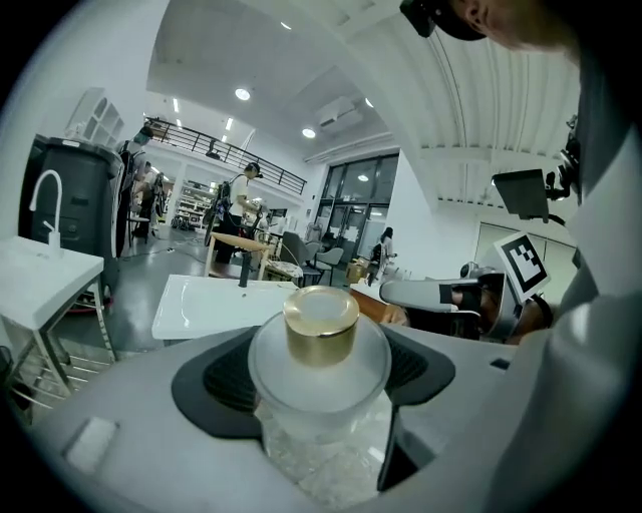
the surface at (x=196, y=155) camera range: 3.9 m.
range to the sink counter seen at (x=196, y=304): 0.5 m.
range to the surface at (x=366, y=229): 5.0 m.
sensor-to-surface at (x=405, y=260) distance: 3.5 m.
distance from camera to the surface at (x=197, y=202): 4.7 m.
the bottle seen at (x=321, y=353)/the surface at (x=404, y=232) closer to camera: The bottle seen at (x=321, y=353).
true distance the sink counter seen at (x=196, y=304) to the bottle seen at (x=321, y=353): 0.6 m.
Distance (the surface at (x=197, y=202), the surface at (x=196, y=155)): 1.8 m.
